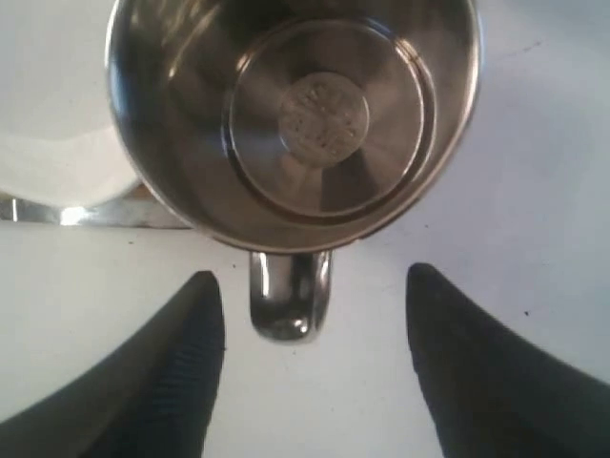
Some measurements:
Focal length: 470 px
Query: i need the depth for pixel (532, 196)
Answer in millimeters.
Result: Roughly 171 millimeters.
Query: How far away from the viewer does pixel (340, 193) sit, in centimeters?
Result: Roughly 17.5 centimeters.
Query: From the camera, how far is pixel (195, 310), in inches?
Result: Roughly 3.9 inches.
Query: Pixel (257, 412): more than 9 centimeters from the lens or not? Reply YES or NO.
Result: YES.
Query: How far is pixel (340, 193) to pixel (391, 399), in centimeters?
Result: Roughly 7.8 centimeters.
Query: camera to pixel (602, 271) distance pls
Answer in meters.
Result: Roughly 0.166 meters.
